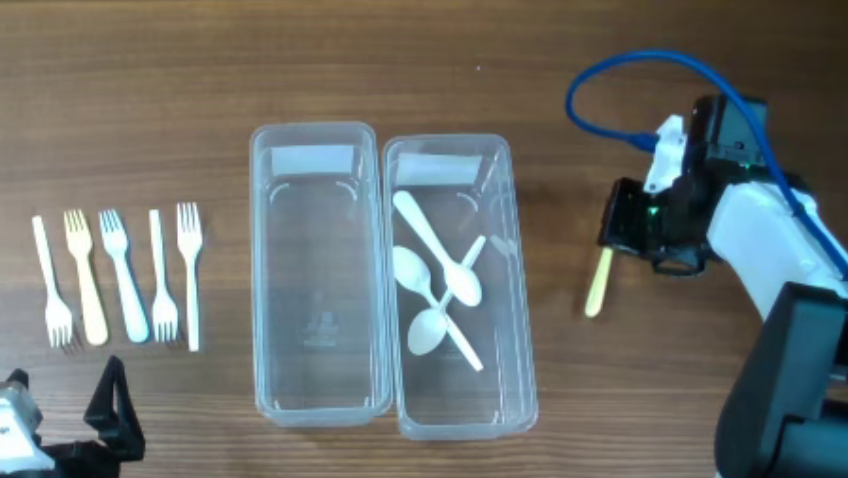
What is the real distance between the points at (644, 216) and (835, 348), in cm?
36.2
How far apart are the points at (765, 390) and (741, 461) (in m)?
0.046
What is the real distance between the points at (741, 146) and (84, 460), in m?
0.602
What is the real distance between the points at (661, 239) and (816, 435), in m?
0.350
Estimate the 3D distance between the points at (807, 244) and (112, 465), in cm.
53.7
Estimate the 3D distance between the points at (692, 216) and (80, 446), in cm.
52.6
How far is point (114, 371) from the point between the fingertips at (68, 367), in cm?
5.5
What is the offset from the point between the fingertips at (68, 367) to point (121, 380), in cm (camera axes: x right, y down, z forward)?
5.1, 1.0, -2.1
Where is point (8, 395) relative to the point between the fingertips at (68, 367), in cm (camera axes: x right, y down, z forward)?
-5.0, 2.4, -0.8
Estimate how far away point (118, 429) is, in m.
0.691
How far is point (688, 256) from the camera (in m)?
0.857
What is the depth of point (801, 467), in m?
0.497
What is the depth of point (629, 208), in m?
0.848
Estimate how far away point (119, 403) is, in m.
0.733
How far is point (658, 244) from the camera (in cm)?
82.7
